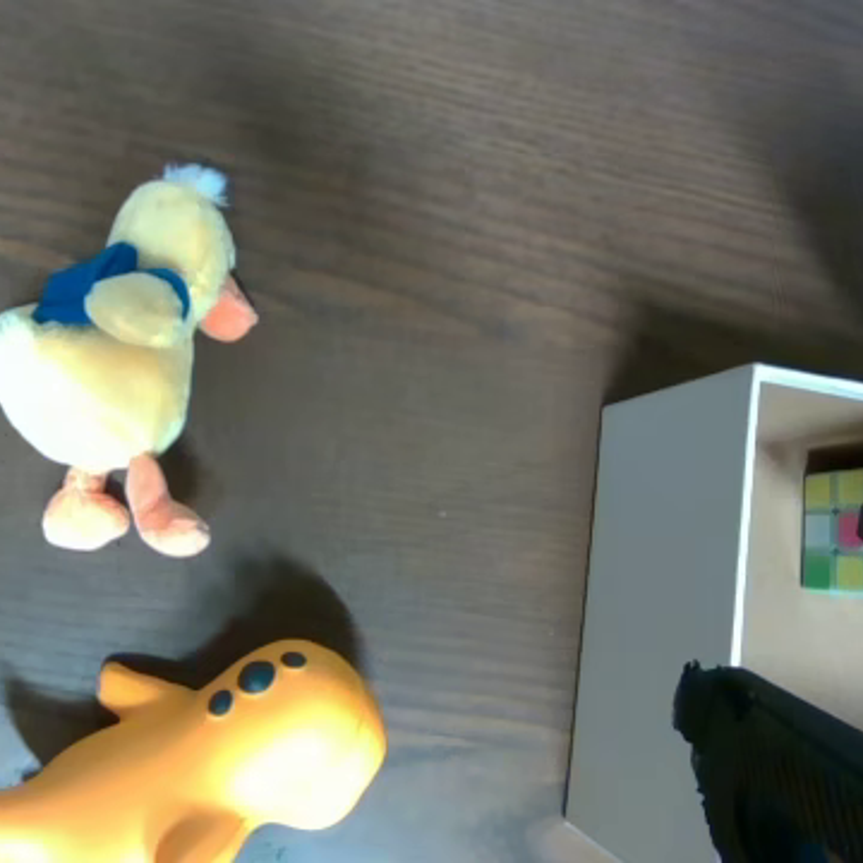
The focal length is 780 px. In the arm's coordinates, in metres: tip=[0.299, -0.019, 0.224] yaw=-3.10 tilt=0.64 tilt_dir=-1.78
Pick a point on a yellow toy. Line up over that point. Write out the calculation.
Yellow toy: pixel (233, 756)
Where the gripper would land: (208, 600)
Error right in the image ≈ 0.007 m
Error up in the image ≈ -0.048 m
Image right, in the arm's axes = (cos(yaw), sin(yaw)) = (cos(-3.10), sin(-3.10)) = (-0.999, -0.042)
Image up, in the arm's axes = (-sin(yaw), cos(yaw)) = (0.042, -0.999)
Move = error right × image right + error up × image up = 0.007 × (-0.999, -0.042) + (-0.048) × (0.042, -0.999) = (-0.009, 0.048) m
Target = tip + move = (0.299, -0.019) + (-0.009, 0.048) = (0.290, 0.029) m
Distance to move = √((-0.009)² + 0.048²) = 0.049 m
Lined up already (within 0.02 m)? 0.049 ≥ 0.02, so no
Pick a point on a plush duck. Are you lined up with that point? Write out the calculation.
Plush duck: pixel (85, 355)
Where the gripper would land: (208, 600)
Error right in the image ≈ -0.049 m
Error up in the image ≈ 0.085 m
Image right, in the arm's axes = (cos(yaw), sin(yaw)) = (cos(-3.10), sin(-3.10)) = (-0.999, -0.042)
Image up, in the arm's axes = (-sin(yaw), cos(yaw)) = (0.042, -0.999)
Move = error right × image right + error up × image up = -0.049 × (-0.999, -0.042) + 0.085 × (0.042, -0.999) = (0.053, -0.083) m
Target = tip + move = (0.299, -0.019) + (0.053, -0.083) = (0.352, -0.102) m
Distance to move = √(0.053² + (-0.083)²) = 0.098 m
Lined up (within 0.02 m)? 0.098 ≥ 0.02, so no
